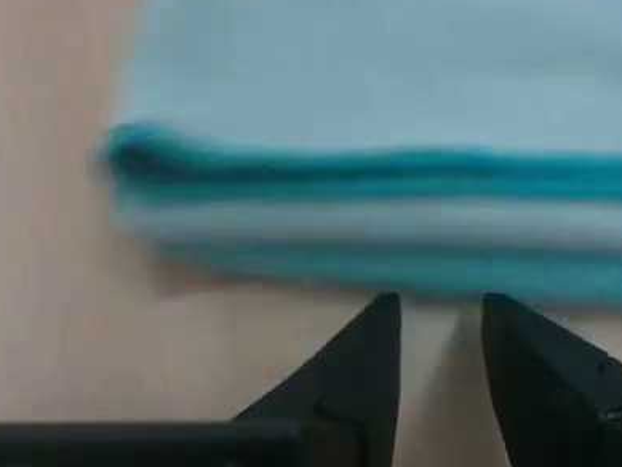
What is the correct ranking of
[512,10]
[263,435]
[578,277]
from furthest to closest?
[512,10] > [578,277] > [263,435]

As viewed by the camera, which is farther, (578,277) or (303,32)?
(303,32)

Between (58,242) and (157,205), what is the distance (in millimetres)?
24

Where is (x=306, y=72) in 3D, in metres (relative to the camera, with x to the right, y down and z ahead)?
(-0.001, -0.038, 0.123)

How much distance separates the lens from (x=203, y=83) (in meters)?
0.124

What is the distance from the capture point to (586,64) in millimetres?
119

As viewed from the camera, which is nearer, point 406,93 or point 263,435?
point 263,435

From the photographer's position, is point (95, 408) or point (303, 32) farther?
point (303, 32)

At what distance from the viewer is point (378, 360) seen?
2.89 inches

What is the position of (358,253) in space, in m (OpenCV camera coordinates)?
(0.011, 0.004, 0.111)

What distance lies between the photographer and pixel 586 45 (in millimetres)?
120

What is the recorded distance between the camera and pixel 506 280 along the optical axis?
4.16 inches

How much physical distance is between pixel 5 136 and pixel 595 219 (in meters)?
0.132

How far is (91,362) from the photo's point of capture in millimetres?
108

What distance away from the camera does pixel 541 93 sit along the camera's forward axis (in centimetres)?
11.7

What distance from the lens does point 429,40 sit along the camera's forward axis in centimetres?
12.3

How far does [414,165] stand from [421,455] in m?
0.058

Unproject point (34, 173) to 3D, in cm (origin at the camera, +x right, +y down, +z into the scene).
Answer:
(-6.0, -1.3, 12.4)

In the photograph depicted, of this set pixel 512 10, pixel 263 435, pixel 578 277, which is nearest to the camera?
pixel 263 435

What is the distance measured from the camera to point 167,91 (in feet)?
0.405

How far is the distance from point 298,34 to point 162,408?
88 millimetres

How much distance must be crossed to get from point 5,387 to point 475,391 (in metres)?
0.089

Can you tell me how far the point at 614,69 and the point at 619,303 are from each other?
5.9 cm
